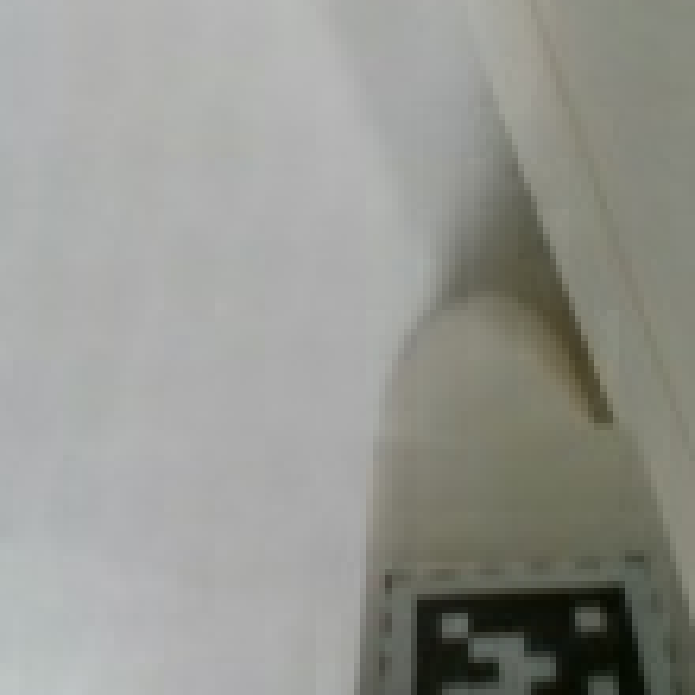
6.4 centimetres — is the spot at pixel (300,533) closer than that to the camera? Yes or no?

no

Estimate, in the real 3D scene, the distance from the spot at pixel (458,129) to the spot at pixel (300,533). No need to be exact. Write numbers in words.

four centimetres

What depth would a depth sensor at the camera report for the spot at pixel (15,28)? No need to be exact. Write numbers in words.

fourteen centimetres

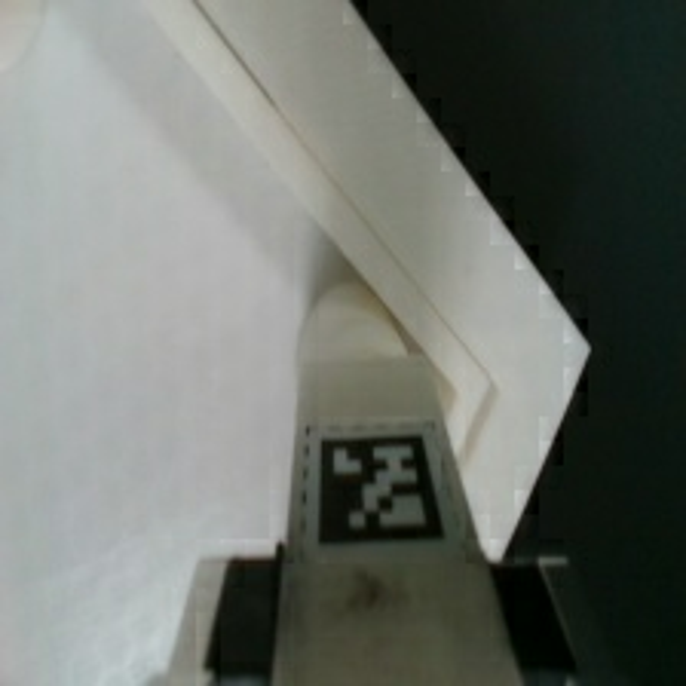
25 centimetres — is the leg seen at (350,323) closer than that to the camera? Yes or no?

yes

Estimate, in the real 3D scene, the distance from the leg seen at (350,323) to the spot at pixel (10,258). No need to be exact. Write numbers in words.

nine centimetres

What depth would a depth sensor at the camera report for the spot at pixel (10,258)? No need to be exact. Write numbers in words.

thirteen centimetres

